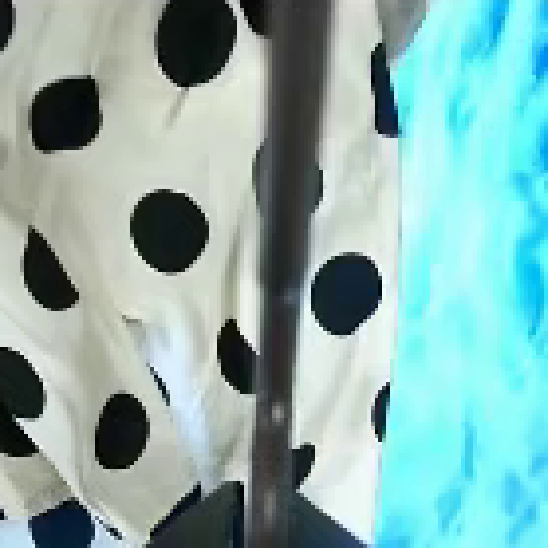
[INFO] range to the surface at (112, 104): 30.6 centimetres.
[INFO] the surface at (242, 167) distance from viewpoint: 32.3 centimetres.
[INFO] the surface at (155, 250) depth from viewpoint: 33.1 centimetres.
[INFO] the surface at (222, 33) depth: 29.9 centimetres.
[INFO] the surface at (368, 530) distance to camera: 37.4 centimetres.
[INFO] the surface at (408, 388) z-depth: 36.7 centimetres.
